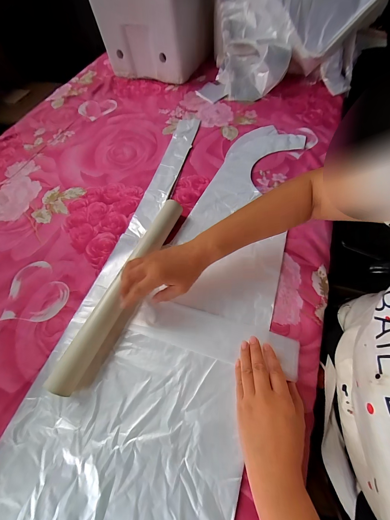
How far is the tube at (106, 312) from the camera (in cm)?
36.3
